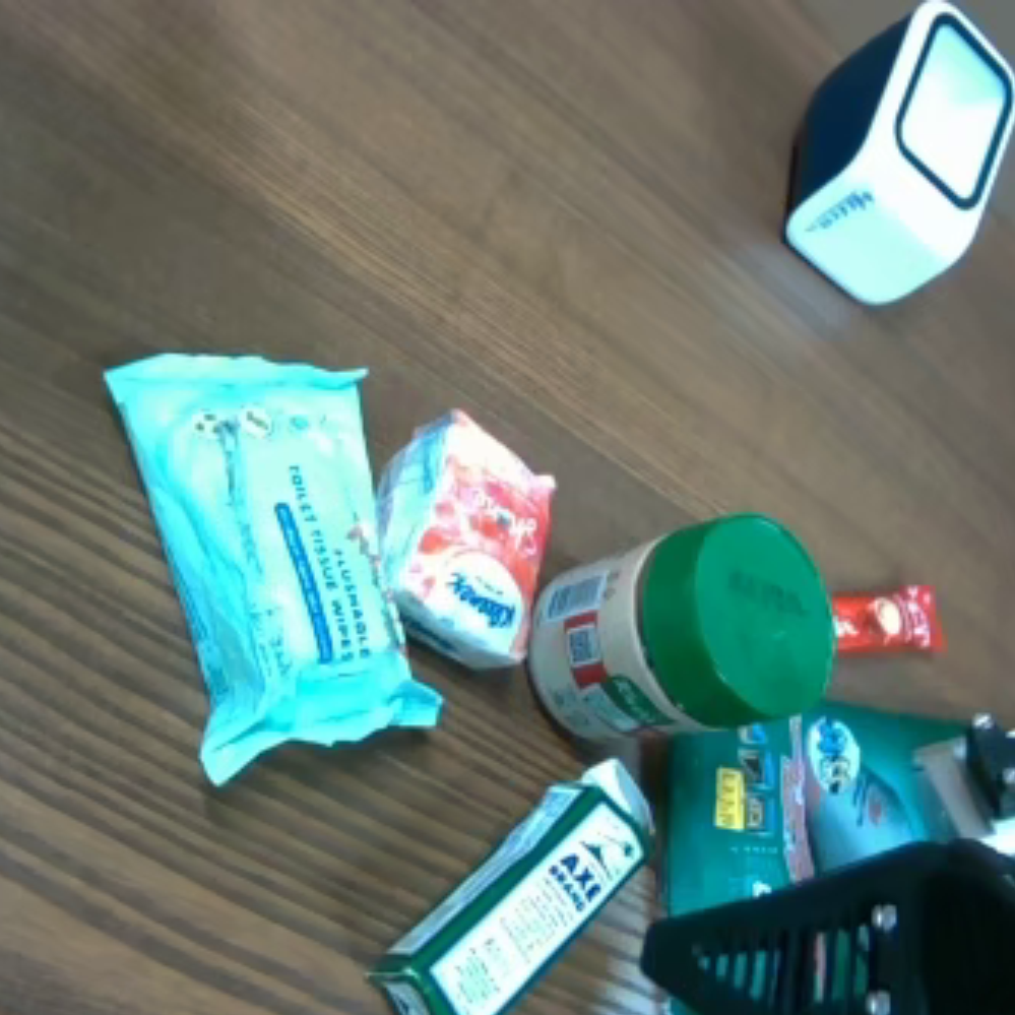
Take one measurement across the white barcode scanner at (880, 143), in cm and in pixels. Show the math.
Physical size ≈ 10.2 cm
Opposite edges: (805, 116), (991, 183)
Size in pixels = √((991 - 805)² + (183 - 116)²) = 198 px
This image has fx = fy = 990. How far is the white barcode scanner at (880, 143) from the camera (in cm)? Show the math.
Distance from the camera = focal length · physical size / size in pixels = 990 · 10.2 / 198 = 51.0 cm
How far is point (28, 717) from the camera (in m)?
0.267
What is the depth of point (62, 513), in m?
0.286
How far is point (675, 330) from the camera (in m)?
0.456
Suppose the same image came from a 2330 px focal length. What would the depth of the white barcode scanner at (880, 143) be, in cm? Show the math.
Distance from the camera = focal length · physical size / size in pixels = 2330 · 10.2 / 198 = 120.0 cm
